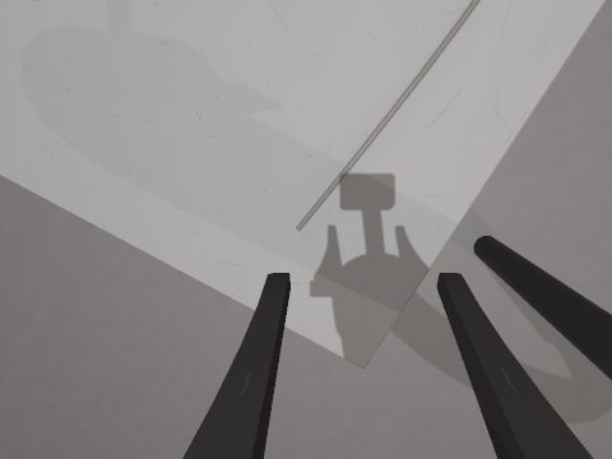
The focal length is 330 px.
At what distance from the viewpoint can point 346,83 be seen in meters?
0.310

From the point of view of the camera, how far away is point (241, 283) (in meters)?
0.374

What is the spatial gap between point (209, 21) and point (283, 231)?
0.678ft

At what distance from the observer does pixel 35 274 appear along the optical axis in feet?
4.956

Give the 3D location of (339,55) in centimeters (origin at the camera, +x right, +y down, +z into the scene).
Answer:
(3.2, -16.0, 30.6)

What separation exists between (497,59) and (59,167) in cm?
44.5

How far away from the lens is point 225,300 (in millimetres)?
1387

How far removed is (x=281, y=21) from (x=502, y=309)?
127.1 cm

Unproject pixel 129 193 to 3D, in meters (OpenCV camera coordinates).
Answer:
(-0.182, -0.038, 0.373)

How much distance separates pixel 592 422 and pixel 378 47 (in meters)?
1.714

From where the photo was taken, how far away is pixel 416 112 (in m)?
0.303

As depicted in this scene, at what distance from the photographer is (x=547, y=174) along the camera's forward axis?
106.4 cm

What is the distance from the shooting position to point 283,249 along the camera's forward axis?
0.356 metres

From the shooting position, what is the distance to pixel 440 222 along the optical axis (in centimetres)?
32.1

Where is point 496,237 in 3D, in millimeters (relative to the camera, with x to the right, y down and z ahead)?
(691, 30, 1140)

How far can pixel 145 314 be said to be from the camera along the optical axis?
146.4 cm

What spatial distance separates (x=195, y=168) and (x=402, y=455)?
61.84 inches
